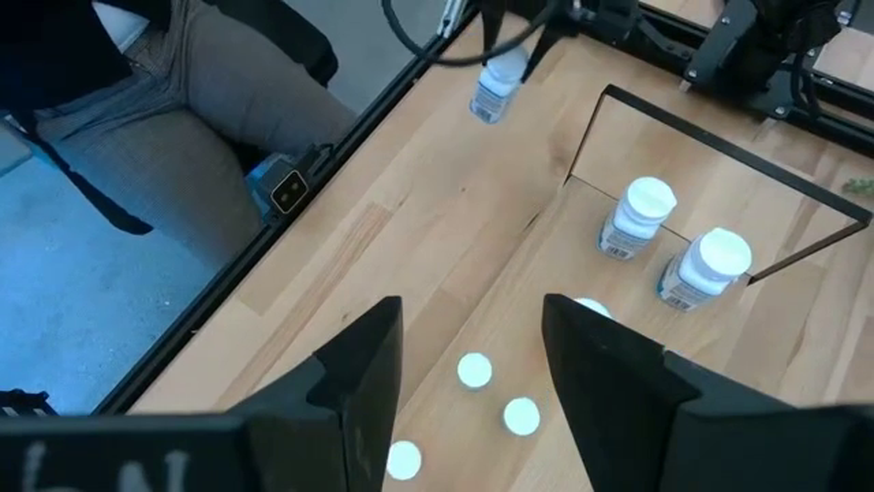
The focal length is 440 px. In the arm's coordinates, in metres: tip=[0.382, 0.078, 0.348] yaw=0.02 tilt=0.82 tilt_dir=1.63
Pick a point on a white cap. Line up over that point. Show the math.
White cap: pixel (474, 366)
Spot straight below the gripper: (464, 423)
Gap right in the picture ~ 0.009 m
Gap up in the picture ~ 0.036 m
Picture right, in the arm's axes = (cos(yaw), sin(yaw)) = (cos(0.02), sin(0.02)) = (1.000, 0.020)
Picture up, in the arm's axes = (-sin(yaw), cos(yaw)) = (-0.020, 1.000)
Move = gap right * picture right + gap up * picture up = 0.009 * (1.000, 0.020) + 0.036 * (-0.020, 1.000) = (0.008, 0.036) m
Target = tip + move = (0.382, 0.078) + (0.008, 0.036) = (0.390, 0.114) m
Distance to move = sqrt(0.008**2 + 0.036**2) = 0.037 m
Lined up already (within 0.02 m)? 0.037 >= 0.02, so no
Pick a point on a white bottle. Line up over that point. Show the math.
White bottle: pixel (647, 202)
Spot straight below the gripper: (464, 423)
Gap right in the picture ~ 0.155 m
Gap up in the picture ~ 0.161 m
Picture right, in the arm's axes = (cos(yaw), sin(yaw)) = (cos(0.02), sin(0.02)) = (1.000, 0.020)
Picture up, in the arm's axes = (-sin(yaw), cos(yaw)) = (-0.020, 1.000)
Move = gap right * picture right + gap up * picture up = 0.155 * (1.000, 0.020) + 0.161 * (-0.020, 1.000) = (0.152, 0.164) m
Target = tip + move = (0.382, 0.078) + (0.152, 0.164) = (0.534, 0.242) m
Distance to move = sqrt(0.152**2 + 0.164**2) = 0.224 m
Lined up already (within 0.02 m)? 0.224 >= 0.02, so no
